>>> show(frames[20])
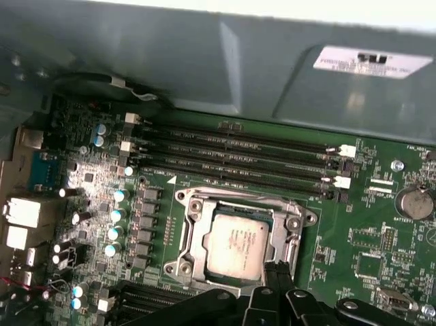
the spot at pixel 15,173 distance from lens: 186 mm
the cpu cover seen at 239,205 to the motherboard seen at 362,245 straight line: 89 mm
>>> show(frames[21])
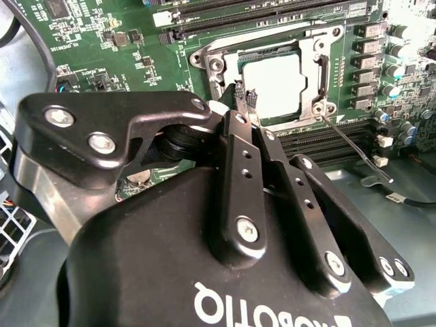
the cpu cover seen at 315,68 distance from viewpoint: 180 mm
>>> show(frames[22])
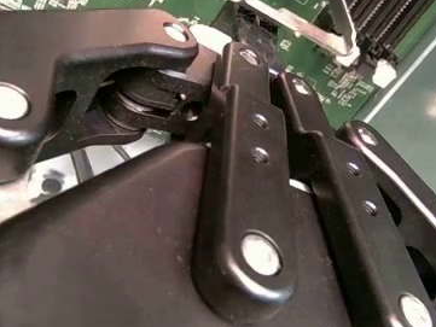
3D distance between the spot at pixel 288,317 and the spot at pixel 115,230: 29 mm
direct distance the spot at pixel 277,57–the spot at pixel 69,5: 91 mm
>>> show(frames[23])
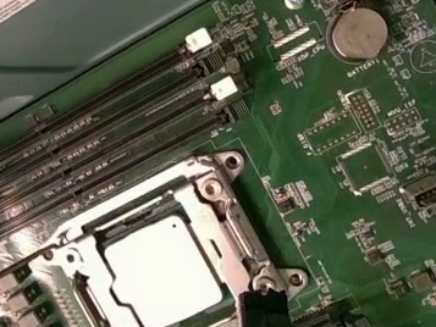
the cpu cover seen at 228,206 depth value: 201 mm
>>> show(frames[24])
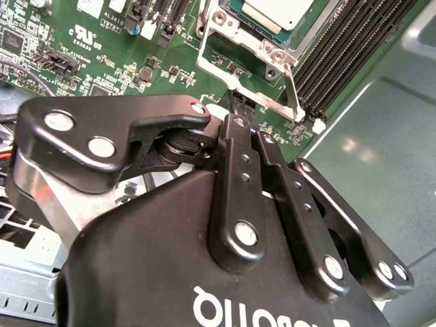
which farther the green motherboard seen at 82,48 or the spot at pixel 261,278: The green motherboard seen at 82,48
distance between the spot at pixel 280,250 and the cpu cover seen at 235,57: 142 mm
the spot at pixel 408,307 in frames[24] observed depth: 124 mm
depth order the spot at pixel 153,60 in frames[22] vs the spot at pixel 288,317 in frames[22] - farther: The spot at pixel 153,60 in frames[22]
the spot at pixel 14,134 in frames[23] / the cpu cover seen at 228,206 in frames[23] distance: 98 mm
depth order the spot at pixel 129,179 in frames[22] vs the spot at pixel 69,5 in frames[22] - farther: The spot at pixel 69,5 in frames[22]
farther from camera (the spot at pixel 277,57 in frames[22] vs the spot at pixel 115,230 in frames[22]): The spot at pixel 277,57 in frames[22]
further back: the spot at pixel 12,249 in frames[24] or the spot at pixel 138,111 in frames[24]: The spot at pixel 12,249 in frames[24]
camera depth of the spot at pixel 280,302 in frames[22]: 68 mm
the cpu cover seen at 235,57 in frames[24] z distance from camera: 183 mm
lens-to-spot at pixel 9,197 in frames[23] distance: 210 mm
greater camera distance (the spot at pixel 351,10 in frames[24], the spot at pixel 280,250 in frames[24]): The spot at pixel 351,10 in frames[24]
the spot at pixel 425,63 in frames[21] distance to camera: 194 mm
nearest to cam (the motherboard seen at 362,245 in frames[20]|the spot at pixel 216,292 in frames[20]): The spot at pixel 216,292 in frames[20]
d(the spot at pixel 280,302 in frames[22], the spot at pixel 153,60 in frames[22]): 64 mm
